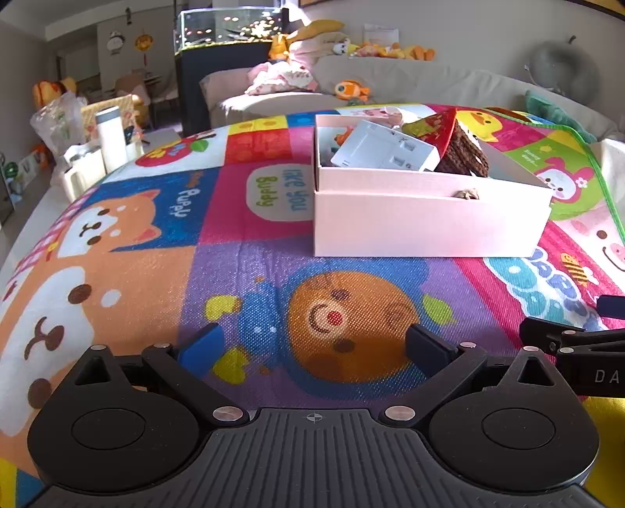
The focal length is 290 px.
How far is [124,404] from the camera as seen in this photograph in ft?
0.181

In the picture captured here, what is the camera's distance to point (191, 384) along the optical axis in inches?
2.79

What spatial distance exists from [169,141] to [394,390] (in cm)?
119.3

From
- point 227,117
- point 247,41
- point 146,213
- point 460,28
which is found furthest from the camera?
point 247,41

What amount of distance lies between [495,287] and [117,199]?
40.7cm

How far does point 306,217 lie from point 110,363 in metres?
0.210

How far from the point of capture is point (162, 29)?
3.454 m

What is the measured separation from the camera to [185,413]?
0.187 feet

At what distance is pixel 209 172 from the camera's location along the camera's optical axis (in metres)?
0.353

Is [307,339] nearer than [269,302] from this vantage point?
Yes

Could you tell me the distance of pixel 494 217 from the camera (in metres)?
0.189

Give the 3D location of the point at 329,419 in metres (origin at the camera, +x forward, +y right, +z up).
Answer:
(0.059, 0.003, -0.036)

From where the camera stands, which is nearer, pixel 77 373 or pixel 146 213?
pixel 77 373

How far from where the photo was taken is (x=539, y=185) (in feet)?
0.618

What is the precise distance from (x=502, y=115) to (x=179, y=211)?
2.139ft

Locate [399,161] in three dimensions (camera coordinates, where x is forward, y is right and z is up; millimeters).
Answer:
(198, 62, 70)

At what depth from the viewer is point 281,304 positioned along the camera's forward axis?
0.581 feet
